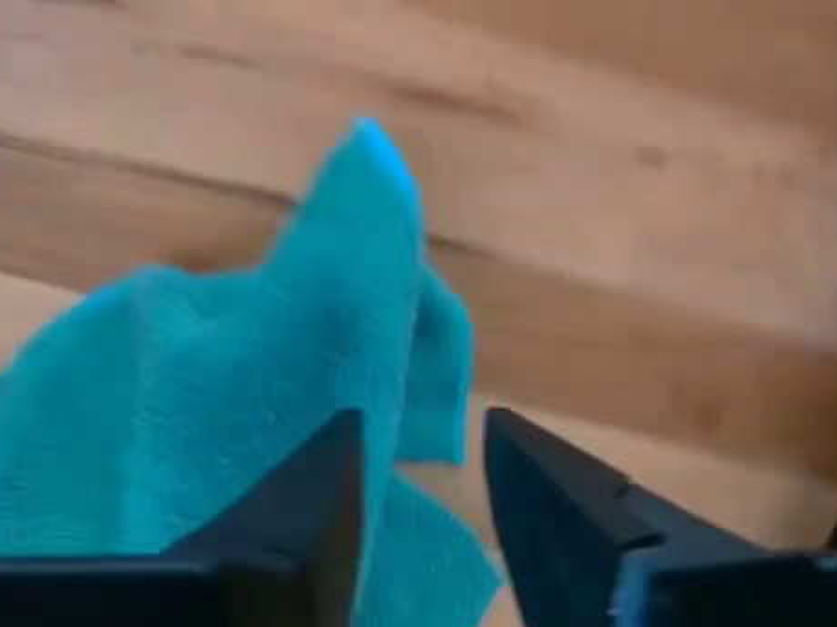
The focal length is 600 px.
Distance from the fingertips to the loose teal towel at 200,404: 7.9 cm.
